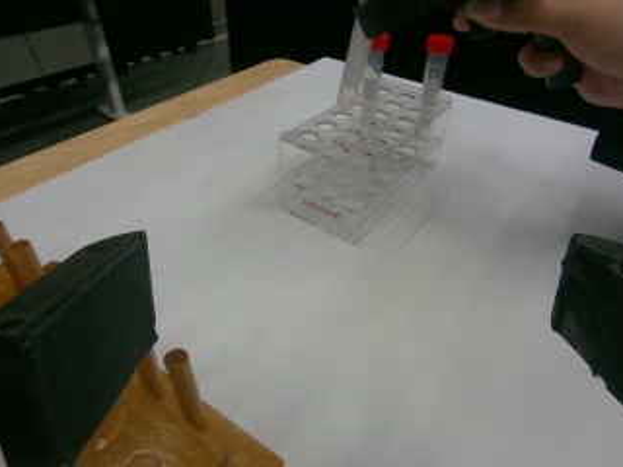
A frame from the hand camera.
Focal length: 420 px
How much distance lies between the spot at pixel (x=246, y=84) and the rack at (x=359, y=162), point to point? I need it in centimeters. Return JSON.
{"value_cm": 39.5}
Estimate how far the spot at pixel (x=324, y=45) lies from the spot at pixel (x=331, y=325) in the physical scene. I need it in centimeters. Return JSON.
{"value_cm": 125.9}
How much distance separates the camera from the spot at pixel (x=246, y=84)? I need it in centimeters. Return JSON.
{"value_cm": 63.1}
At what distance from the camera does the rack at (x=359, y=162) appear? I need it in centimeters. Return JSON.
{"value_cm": 30.1}
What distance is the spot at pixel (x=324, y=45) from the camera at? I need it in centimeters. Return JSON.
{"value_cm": 134.7}
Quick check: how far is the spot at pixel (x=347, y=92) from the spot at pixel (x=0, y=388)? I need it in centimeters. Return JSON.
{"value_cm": 32.7}
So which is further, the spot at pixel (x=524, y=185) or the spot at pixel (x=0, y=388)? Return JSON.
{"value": "spot at pixel (x=524, y=185)"}
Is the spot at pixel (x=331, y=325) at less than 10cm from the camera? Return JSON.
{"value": false}
